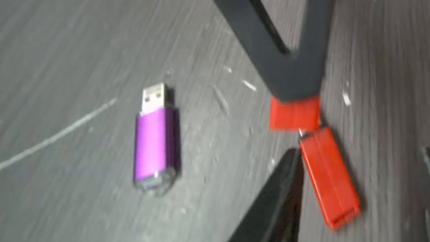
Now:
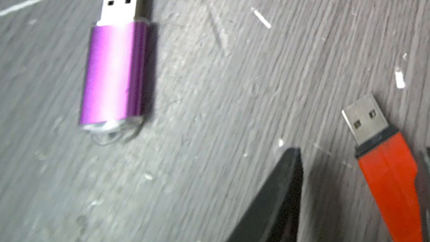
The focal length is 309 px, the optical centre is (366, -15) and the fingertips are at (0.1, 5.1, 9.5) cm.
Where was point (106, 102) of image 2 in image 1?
[151, 160]
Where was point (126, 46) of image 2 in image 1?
[161, 123]
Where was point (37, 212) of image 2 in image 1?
out of view
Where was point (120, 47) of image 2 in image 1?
[157, 124]
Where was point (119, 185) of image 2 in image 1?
[163, 222]
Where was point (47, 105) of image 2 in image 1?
[107, 182]
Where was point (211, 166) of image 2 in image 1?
[227, 190]
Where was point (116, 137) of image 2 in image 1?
[158, 190]
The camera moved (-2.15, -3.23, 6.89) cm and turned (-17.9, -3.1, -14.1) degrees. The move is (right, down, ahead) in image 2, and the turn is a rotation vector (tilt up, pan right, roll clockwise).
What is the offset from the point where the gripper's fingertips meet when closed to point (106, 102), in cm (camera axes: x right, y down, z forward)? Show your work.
Match in image 1: (151, 160)
Lens distortion: small, but non-square pixels can throw off triangulation
Estimated depth ≈ 10.1 cm
Right of the camera ≈ -8.5 cm
Down from the camera ≈ 3.6 cm
From the fingertips = (right, down, depth) - fingertips = (-8.5, 3.6, 10.1) - (0.1, 5.1, 9.5) = (-8.6, -1.5, 0.6) cm
Between the fingers? no
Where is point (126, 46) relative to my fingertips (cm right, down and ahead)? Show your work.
Match in image 1: (161, 123)
Lens distortion: small, but non-square pixels can throw off triangulation
Estimated depth ≈ 10.8 cm
Right of the camera = (x - centre x) * depth / focal length = (126 - 366) * 10.8 / 309 = -8.4 cm
Down from the camera = (y - centre y) * depth / focal length = (46 - (-15)) * 10.8 / 309 = 2.1 cm
From the fingertips = (right, down, depth) - fingertips = (-8.4, 2.1, 10.8) - (0.1, 5.1, 9.5) = (-8.5, -3.0, 1.3) cm
Between the fingers? no
